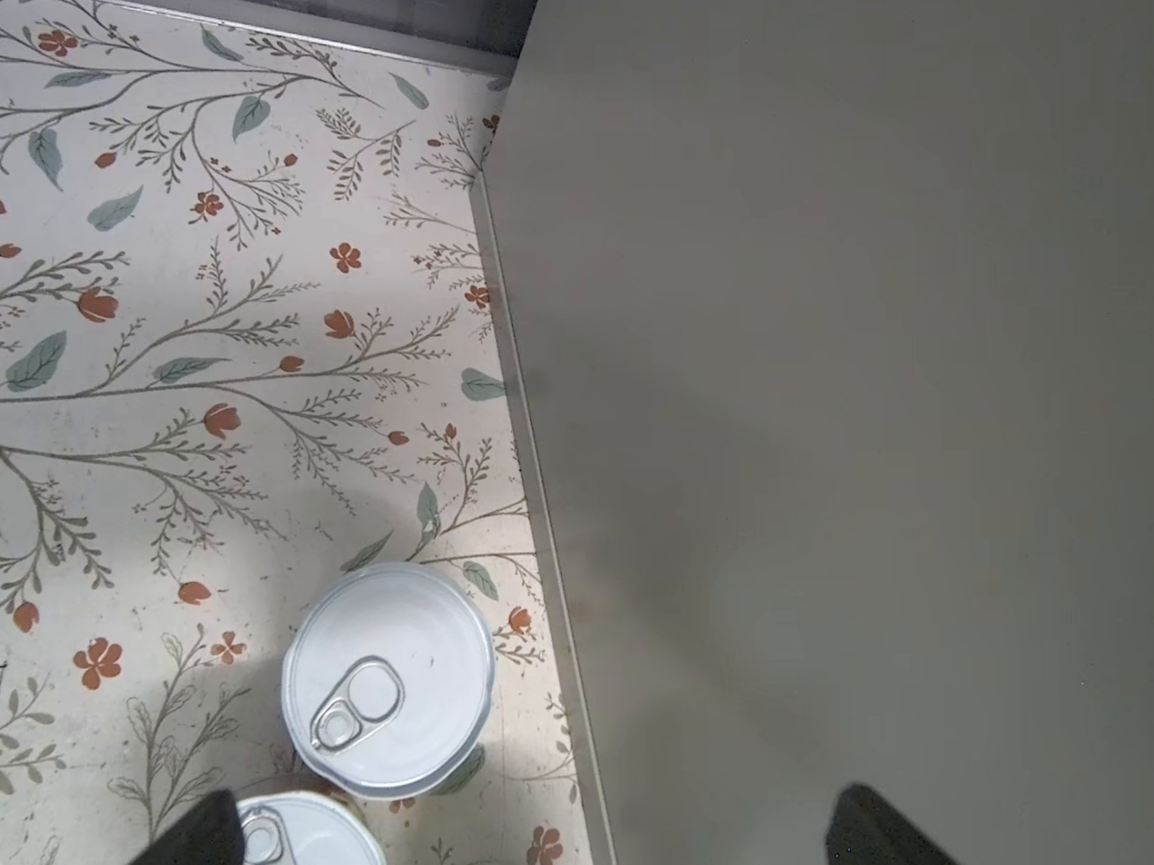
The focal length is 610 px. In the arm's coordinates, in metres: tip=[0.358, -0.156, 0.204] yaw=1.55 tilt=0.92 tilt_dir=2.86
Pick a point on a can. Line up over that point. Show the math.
Can: at (386, 667)
Where the gripper would land: (405, 789)
Offset right in the image ~ -0.010 m
Offset up in the image ~ 0.037 m
Image right, in the arm's axes = (cos(yaw), sin(yaw)) = (cos(1.55), sin(1.55)) = (0.021, 1.000)
Image up, in the arm's axes = (-sin(yaw), cos(yaw)) = (-1.000, 0.021)
Move = offset right * image right + offset up * image up = -0.010 * (0.021, 1.000) + 0.037 * (-1.000, 0.021) = (-0.037, -0.009) m
Goal = tip + move = (0.358, -0.156) + (-0.037, -0.009) = (0.321, -0.165) m
Distance to move = sqrt((-0.037)**2 + (-0.009)**2) = 0.038 m
Lined up to begin with (within 0.02 m)? 0.038 >= 0.02, so no
